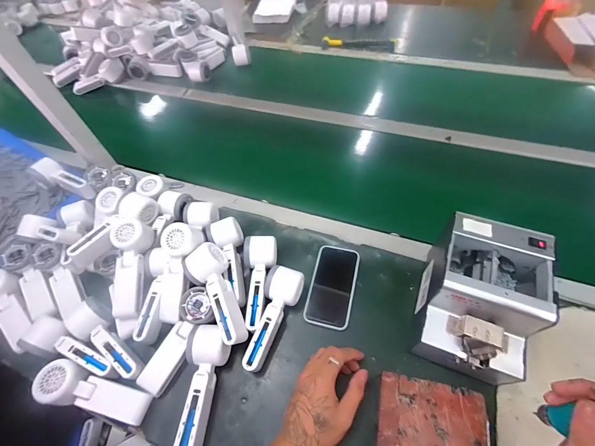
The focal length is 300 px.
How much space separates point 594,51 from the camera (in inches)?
31.04

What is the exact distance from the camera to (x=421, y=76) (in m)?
1.416

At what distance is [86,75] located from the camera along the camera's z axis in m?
0.938

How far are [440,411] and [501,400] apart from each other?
4.14 inches

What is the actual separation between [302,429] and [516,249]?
0.352 metres

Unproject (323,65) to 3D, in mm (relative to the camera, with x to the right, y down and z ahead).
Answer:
(90, -542, 1026)

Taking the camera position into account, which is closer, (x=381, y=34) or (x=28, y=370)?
(x=28, y=370)

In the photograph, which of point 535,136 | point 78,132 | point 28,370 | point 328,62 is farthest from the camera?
point 535,136

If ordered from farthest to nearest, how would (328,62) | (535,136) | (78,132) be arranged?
(535,136) > (328,62) > (78,132)

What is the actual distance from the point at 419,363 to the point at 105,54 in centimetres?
120.1

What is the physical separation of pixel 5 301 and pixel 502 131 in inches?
81.04

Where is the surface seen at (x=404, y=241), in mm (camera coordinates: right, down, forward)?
(200, 34, 554)

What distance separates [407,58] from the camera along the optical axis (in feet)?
3.000

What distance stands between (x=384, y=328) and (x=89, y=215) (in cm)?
60.0

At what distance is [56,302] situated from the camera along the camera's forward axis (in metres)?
0.517

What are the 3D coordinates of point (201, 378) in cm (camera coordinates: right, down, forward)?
(-13.5, 22.0, 42.1)

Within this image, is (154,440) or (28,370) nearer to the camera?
(154,440)

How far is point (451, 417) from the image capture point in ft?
1.232

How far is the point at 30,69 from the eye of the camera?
53.6cm

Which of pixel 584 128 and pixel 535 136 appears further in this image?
pixel 535 136

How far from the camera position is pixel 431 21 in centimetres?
152.0

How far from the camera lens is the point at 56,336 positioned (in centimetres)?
46.4

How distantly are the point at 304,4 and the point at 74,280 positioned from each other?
1.213 metres
